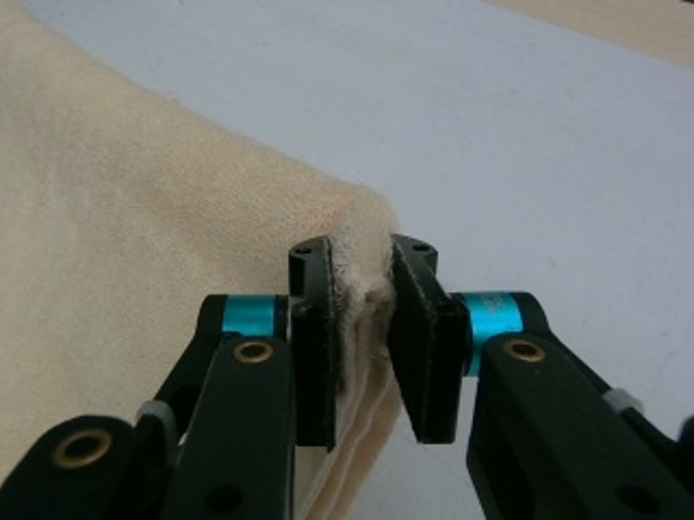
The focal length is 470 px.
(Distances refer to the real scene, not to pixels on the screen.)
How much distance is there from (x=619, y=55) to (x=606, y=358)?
15.2cm

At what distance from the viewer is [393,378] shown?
0.328 feet

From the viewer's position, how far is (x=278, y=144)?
8.64 inches

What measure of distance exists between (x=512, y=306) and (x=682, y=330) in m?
0.11

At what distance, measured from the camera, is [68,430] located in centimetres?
5.3

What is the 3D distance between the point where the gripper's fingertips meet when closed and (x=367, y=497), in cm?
7.0

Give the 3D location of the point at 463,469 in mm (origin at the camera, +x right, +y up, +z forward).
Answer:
(34, -62, 143)

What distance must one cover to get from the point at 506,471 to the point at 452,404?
0.053ft

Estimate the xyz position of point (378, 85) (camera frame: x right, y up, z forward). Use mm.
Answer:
(15, 86, 234)

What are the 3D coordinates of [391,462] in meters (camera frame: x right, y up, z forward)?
(0.013, -0.062, 0.145)

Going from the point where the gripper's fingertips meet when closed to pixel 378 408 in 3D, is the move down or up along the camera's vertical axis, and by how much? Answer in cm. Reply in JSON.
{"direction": "down", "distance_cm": 2.5}

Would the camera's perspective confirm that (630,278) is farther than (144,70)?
No

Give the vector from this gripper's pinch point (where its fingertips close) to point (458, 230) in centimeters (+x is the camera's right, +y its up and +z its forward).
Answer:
(4.3, 1.8, 7.3)

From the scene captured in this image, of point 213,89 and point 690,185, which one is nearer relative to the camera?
point 690,185

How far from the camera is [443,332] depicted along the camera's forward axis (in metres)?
0.08

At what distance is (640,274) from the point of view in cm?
17.0

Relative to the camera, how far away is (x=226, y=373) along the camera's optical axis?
0.205 feet

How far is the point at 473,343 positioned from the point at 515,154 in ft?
0.48

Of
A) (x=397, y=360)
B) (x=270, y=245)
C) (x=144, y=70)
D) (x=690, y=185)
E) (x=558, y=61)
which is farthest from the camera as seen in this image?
(x=144, y=70)

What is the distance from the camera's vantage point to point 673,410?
0.15 m

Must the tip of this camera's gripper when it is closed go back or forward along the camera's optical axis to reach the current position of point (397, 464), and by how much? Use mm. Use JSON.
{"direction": "forward", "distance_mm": 32}

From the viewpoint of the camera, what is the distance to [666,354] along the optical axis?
0.15 meters

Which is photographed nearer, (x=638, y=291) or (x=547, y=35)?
(x=638, y=291)

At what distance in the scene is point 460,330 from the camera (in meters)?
0.08

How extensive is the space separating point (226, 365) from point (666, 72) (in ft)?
0.79

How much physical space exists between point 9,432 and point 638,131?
27.0 cm

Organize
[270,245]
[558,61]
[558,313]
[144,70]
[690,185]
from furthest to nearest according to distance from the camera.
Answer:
[144,70]
[558,61]
[690,185]
[558,313]
[270,245]
